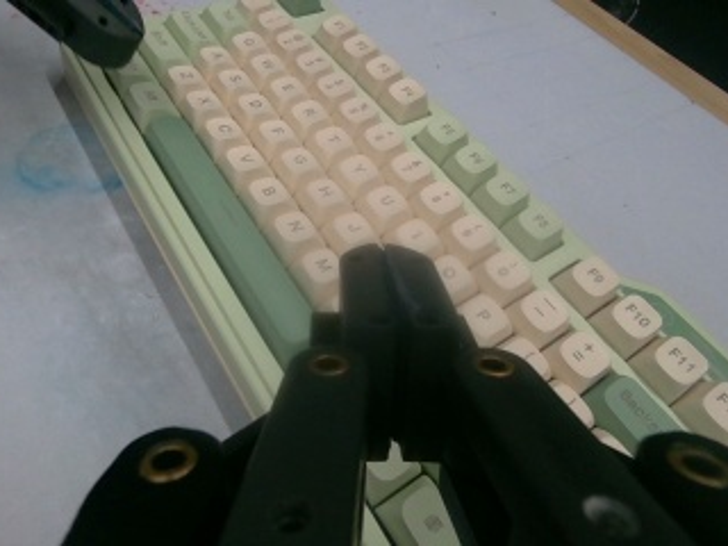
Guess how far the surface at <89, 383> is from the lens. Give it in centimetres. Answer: Looks like 15.6 centimetres.
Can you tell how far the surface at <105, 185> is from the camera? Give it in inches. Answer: The depth is 8.0 inches.
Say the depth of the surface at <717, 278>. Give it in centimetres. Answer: The camera is 25.7 centimetres from the surface at <717, 278>.
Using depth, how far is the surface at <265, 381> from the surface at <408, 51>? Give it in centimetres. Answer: 25.5 centimetres or so.
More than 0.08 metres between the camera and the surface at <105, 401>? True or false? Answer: True
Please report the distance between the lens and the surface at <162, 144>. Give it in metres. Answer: Close to 0.187 metres.
